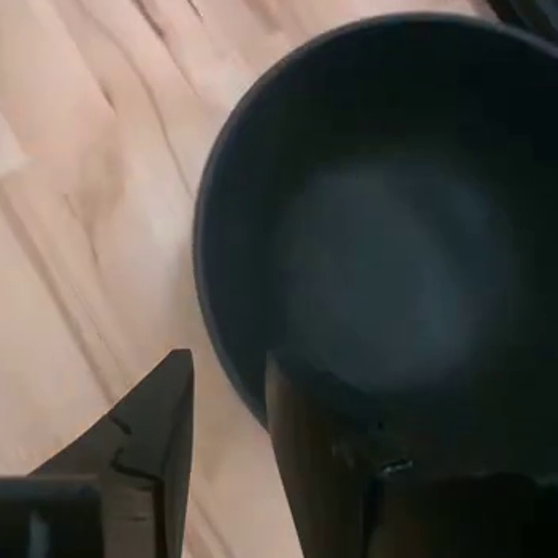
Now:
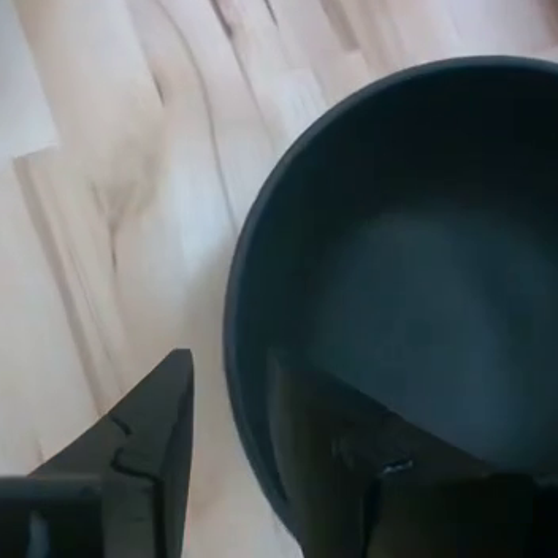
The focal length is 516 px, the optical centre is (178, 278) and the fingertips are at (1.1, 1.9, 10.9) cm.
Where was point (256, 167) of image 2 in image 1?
[205, 147]
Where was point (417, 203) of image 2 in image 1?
[356, 156]
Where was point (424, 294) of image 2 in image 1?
[379, 235]
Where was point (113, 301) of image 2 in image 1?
[100, 293]
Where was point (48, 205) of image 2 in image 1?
[26, 218]
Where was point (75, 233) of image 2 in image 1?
[55, 239]
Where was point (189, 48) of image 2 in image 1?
[127, 54]
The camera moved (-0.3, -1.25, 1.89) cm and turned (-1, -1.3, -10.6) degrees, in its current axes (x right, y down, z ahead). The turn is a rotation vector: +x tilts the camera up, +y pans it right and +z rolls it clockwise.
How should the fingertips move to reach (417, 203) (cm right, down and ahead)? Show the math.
Same point in image 1: (356, 156)
Lens distortion: small
Without the rotation = (356, 156) rotated by (1, 1.3, 10.6) degrees = (390, 182)
Parallax in x = 390 − 417 = -27 px
Pixels from centre = 390 − 178 = 212 px
Depth = (focal length × move right − pixels from centre × move ahead) / parallax = (516 × (-0.3) − 212 × 1.89) / (-27) = (-154.8 − 400.68) / (-27) = -555.48 / (-27) = 20.6 cm
Right of the camera = (x − centre x) × depth / focal length = (417 − 178) × 20.6 / 516 = 9.5 cm
Down from the camera = (y − centre y) × depth / focal length = (203 − 278) × 20.6 / 516 = -3.0 cm
Offset = (right, down, depth) − fingertips = (9.5, -3.0, 20.6) − (1.1, 1.9, 10.9) = (8.4, -4.9, 9.7) cm
If I closed now, would that point be between the fingertips? no
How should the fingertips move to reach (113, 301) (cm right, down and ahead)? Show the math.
Same point in image 1: (100, 293)
Lens distortion: small
Without the rotation = (100, 293) rotated by (1, 1.3, 10.6) degrees = (111, 271)
Parallax in y = 271 − 301 = -30 px
Pixels from centre = 271 − 278 = -7 px
Depth = (focal length × move down − pixels from centre × move ahead) / parallax = (516 × (-1.25) − (-7) × 1.89) / (-30) = (-645 − (-13.23)) / (-30) = -631.77 / (-30) = 21.1 cm
Right of the camera = (x − centre x) × depth / focal length = (113 − 178) × 21.1 / 516 = -2.7 cm
Down from the camera = (y − centre y) × depth / focal length = (301 − 278) × 21.1 / 516 = 0.9 cm
Offset = (right, down, depth) − fingertips = (-2.7, 0.9, 21.1) − (1.1, 1.9, 10.9) = (-3.8, -1.0, 10.2) cm
If I closed now, would that point be between the fingertips? no
